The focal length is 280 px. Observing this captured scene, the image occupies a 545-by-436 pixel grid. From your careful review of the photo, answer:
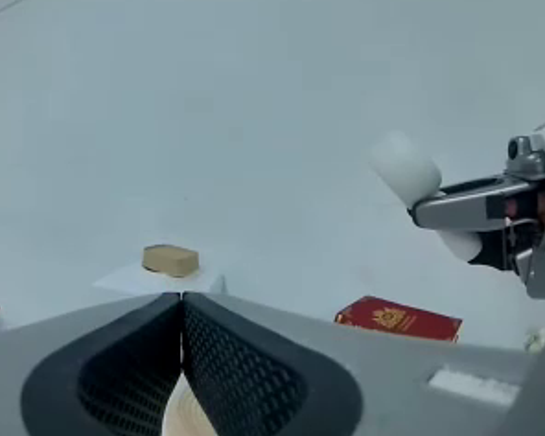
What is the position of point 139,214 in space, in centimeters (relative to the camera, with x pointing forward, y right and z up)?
(94.2, -47.8, -0.1)

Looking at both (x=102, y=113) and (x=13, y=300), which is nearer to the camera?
(x=102, y=113)

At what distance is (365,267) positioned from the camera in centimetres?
90.4

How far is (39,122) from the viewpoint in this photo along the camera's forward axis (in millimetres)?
926

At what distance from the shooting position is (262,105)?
85.1cm

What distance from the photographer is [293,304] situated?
94.3cm

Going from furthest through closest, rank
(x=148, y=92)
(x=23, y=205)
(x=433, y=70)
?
(x=23, y=205) → (x=148, y=92) → (x=433, y=70)

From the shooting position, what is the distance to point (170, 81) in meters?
0.858

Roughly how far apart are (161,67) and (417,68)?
2.868 feet

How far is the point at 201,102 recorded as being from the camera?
0.862m

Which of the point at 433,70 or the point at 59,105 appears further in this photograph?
the point at 59,105

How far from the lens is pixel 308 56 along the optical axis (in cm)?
81.6

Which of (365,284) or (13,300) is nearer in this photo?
(365,284)

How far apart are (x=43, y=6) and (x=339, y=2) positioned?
1.460 meters

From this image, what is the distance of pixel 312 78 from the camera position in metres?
0.826

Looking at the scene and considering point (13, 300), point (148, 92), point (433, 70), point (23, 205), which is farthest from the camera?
point (13, 300)

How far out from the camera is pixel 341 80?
32.35 inches

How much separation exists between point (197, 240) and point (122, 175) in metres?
0.378

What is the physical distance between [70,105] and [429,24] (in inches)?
55.57

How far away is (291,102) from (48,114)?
106.5 centimetres

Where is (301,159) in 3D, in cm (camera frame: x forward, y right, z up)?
(86.9, 9.1, 17.8)

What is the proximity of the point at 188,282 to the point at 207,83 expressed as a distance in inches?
25.37

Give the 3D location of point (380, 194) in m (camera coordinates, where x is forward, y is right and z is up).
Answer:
(0.867, 0.326, 0.064)
